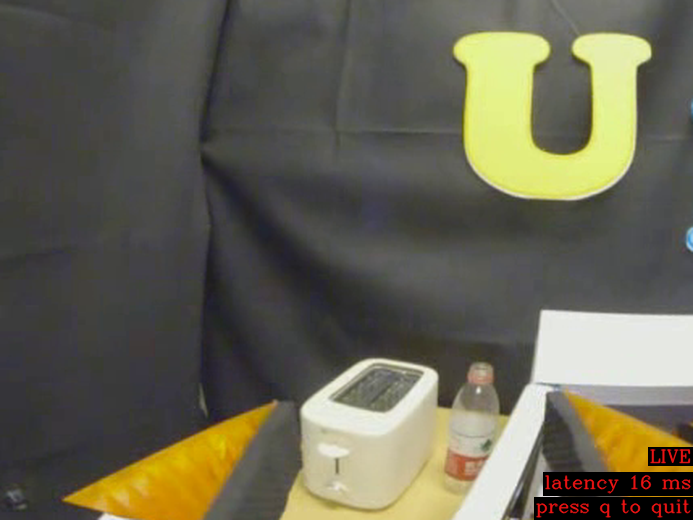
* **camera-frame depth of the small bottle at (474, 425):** 65.7 centimetres
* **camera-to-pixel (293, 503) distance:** 67.1 centimetres
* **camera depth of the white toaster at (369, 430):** 60.7 centimetres
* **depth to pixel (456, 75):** 84.9 centimetres
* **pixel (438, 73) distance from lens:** 85.9 centimetres
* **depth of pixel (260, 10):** 92.4 centimetres
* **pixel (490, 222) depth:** 86.7 centimetres
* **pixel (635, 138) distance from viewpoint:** 76.5 centimetres
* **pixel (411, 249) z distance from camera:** 92.0 centimetres
